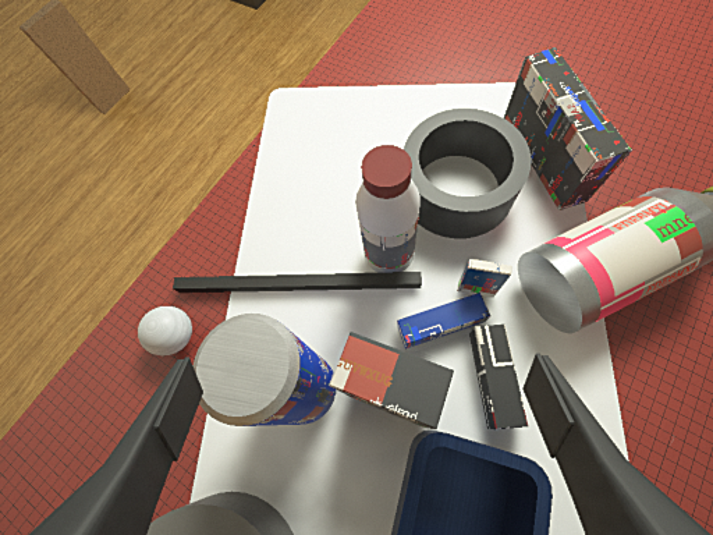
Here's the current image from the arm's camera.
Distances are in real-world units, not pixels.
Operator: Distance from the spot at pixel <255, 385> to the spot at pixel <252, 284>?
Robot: 162 millimeters
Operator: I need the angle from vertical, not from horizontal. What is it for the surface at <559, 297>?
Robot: 0°
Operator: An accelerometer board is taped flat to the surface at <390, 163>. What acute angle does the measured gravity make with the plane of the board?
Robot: 90°
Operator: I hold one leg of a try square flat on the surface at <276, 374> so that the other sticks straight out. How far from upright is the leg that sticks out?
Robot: 0°
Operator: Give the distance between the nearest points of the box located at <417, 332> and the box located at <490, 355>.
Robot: 5 millimeters
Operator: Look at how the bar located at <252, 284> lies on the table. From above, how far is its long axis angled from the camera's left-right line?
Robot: 1°
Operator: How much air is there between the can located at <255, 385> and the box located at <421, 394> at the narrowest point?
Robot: 10 millimeters
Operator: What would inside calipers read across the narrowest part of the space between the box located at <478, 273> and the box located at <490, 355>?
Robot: 28 millimeters
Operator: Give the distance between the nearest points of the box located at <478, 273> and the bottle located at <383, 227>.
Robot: 43 millimeters
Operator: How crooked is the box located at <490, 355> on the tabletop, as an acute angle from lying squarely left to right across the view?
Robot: 85°
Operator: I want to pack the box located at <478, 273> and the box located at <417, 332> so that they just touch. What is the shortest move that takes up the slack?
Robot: 4 millimeters
